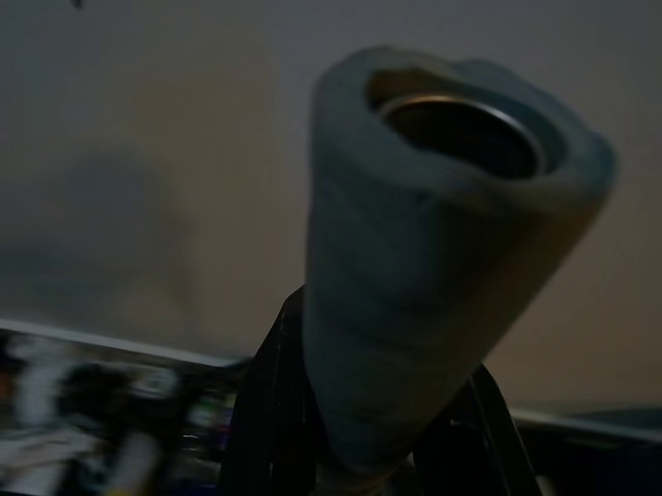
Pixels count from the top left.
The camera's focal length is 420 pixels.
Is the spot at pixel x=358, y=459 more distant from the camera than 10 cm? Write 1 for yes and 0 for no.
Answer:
0
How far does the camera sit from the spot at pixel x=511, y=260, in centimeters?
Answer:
5.9 cm.
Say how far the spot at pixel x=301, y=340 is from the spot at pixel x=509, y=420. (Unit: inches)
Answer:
1.5 in.
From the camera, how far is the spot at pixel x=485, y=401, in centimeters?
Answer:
6.8 cm.
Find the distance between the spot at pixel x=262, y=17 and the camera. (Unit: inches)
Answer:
8.7 in.
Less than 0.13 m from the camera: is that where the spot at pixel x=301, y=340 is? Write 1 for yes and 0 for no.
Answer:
1
